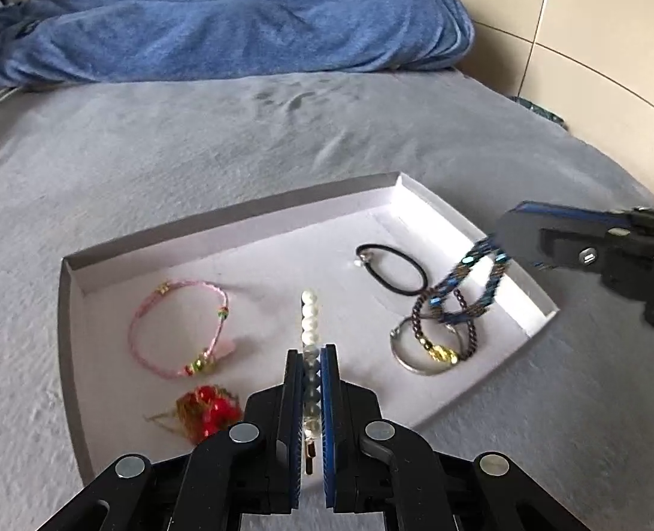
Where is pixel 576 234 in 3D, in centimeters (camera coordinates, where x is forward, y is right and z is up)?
(10.2, 8.3, 1.0)

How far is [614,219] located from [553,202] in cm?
37.4

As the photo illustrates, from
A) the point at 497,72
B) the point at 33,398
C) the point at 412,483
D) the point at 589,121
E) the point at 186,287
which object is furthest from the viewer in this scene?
the point at 497,72

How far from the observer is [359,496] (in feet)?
0.213

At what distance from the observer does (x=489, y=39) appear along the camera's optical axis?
1.337 meters

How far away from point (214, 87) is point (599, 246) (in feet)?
2.254

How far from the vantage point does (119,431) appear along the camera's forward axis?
160mm

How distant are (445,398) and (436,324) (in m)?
0.055

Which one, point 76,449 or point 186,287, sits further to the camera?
point 186,287

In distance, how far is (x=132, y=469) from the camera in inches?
2.42

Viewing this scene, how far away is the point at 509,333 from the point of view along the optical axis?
0.246 meters

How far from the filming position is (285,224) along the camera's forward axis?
0.953 feet

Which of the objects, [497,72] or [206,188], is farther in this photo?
[497,72]

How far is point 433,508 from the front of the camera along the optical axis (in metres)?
0.055

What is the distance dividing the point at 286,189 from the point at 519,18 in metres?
1.526

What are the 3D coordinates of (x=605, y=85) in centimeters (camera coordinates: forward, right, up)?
(92.6, 101.2, 65.0)

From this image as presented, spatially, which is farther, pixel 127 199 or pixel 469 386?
pixel 127 199

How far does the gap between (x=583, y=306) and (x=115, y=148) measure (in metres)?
0.545

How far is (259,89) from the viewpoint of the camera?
622 millimetres

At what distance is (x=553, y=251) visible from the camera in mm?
111

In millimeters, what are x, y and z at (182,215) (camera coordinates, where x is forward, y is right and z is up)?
(310, -129, 45)

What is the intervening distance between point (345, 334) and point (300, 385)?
0.134 meters

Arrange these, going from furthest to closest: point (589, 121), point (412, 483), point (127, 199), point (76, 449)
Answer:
point (589, 121), point (127, 199), point (76, 449), point (412, 483)
